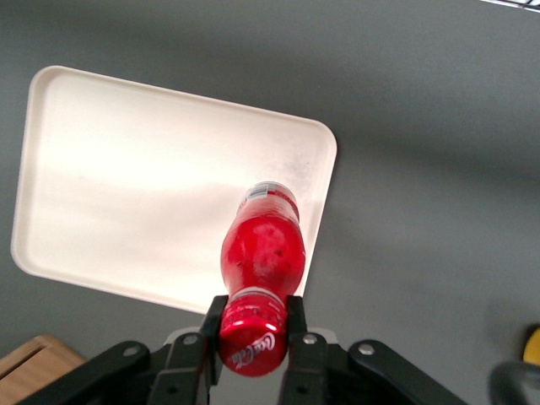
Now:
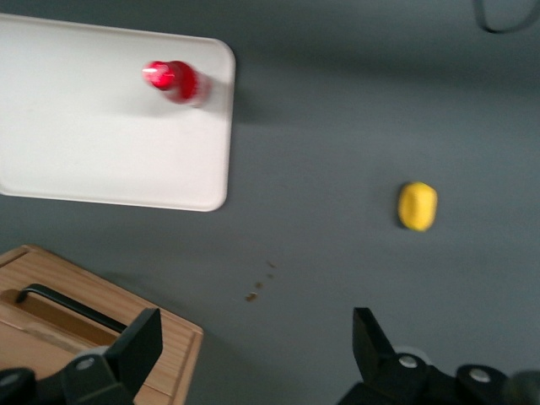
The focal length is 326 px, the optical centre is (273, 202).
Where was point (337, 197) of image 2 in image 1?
[440, 329]
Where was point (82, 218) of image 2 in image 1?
[116, 311]
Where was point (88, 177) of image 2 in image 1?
[133, 264]
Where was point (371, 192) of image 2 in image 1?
[485, 328]
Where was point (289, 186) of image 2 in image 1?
[381, 308]
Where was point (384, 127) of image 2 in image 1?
[511, 249]
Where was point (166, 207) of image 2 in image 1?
hidden
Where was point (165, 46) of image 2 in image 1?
[255, 123]
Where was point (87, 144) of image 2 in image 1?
[140, 225]
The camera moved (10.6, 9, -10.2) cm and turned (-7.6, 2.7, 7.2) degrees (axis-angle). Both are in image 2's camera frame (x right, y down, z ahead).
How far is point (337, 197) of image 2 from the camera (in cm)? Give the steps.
Match in image 1: (440, 329)
Lens distortion: small
Without the rotation = (440, 329) rotated by (7.6, -2.7, -7.2) degrees = (426, 260)
Parallax in x = 426 − 337 = 89 px
Pixels from centre = 426 − 273 = 153 px
Depth = (focal length × move right − pixels from centre × move ahead) ÷ parallax = (326 × 10.6 − 153 × (-10.2)) ÷ 89 = (3455.6 − (-1560.6)) ÷ 89 = 5016.2 ÷ 89 = 56.4 cm
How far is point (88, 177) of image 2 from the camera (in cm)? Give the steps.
Match in image 1: (133, 264)
Lens distortion: small
Without the rotation = (133, 264) rotated by (7.6, -2.7, -7.2) degrees = (124, 239)
Parallax in y = 239 − 177 = 62 px
Pixels from centre = 239 − 202 = 37 px
Depth = (focal length × move down − pixels from centre × move ahead) ÷ parallax = (326 × 9 − 37 × (-10.2)) ÷ 62 = (2934 − (-377.4)) ÷ 62 = 3311.4 ÷ 62 = 53.4 cm
